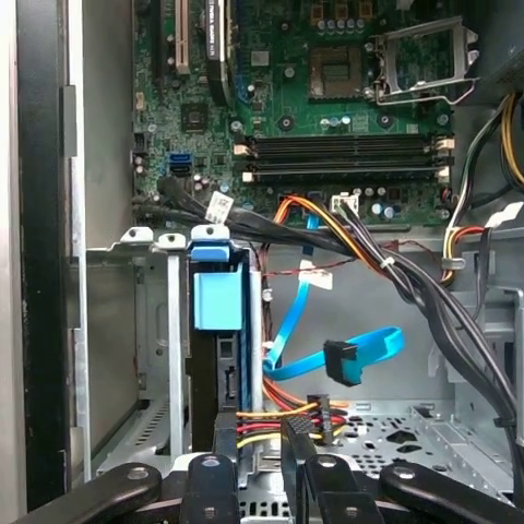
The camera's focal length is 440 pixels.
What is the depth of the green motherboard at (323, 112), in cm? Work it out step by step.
Physical size ≈ 24.3 cm
Endpoints: (134, 112), (450, 112)
Size in the image = 450 - 134 = 316 px
Depth = focal length · physical size / size in the image = 440 · 24.3 / 316 = 33.8 cm
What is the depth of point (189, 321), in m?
0.20
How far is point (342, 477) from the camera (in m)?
0.11
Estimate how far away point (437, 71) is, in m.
0.32
